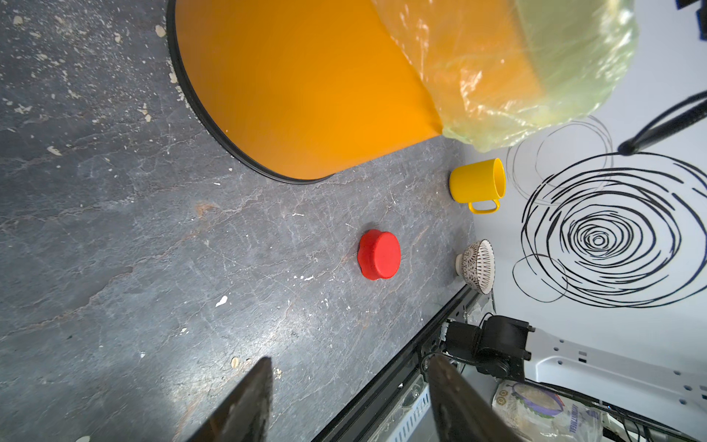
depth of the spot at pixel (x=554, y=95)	0.115 metres
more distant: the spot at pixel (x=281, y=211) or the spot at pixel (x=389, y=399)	the spot at pixel (x=389, y=399)
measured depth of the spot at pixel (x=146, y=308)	0.197 metres
